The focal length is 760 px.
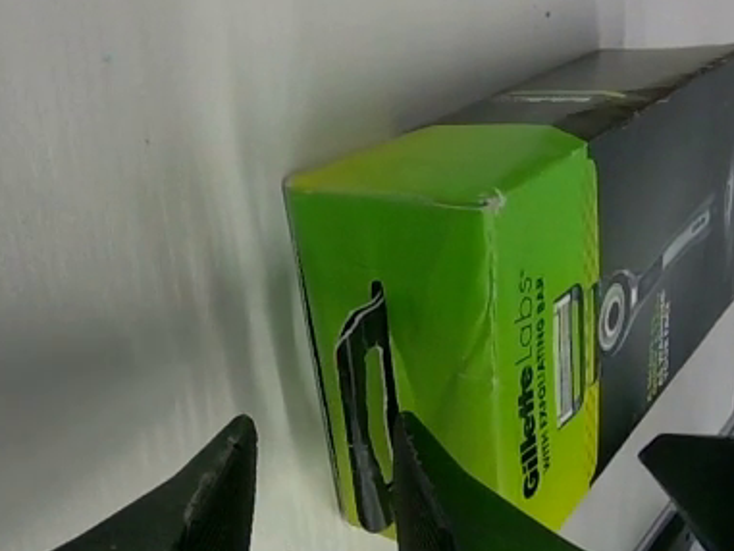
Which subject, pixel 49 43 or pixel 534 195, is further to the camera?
pixel 534 195

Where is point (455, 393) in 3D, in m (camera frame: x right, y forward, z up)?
(0.018, 0.159, -0.025)

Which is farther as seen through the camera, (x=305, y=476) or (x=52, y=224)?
(x=305, y=476)

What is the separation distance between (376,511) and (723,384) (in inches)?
18.59

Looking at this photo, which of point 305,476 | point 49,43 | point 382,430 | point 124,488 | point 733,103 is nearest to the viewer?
point 49,43

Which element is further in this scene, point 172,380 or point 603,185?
point 603,185

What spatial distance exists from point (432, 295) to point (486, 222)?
0.020 metres

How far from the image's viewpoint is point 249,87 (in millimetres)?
162

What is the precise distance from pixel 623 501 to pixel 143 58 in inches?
14.61

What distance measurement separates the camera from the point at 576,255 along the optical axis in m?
0.177

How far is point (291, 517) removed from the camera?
0.191m

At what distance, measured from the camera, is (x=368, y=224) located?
158 millimetres

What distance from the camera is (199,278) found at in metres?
0.157

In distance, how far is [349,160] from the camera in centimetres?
18.2

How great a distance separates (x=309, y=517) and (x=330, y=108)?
0.344ft

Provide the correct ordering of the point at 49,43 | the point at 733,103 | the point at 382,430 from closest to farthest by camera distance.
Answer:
the point at 49,43, the point at 382,430, the point at 733,103

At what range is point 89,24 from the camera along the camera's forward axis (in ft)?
0.430

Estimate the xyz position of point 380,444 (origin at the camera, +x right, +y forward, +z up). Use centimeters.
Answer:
(0.3, 16.8, -3.8)

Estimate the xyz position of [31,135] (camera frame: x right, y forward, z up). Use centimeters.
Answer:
(-5.6, 12.5, 2.3)

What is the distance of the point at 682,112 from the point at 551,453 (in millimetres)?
106

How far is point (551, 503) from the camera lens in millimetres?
187

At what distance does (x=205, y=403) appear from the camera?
0.162 metres

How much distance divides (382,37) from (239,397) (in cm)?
9.7
